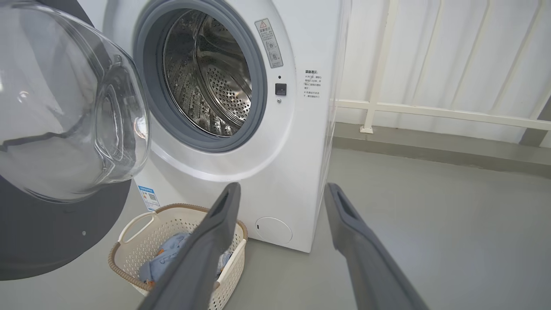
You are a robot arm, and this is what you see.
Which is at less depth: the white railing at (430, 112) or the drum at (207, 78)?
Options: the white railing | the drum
the drum
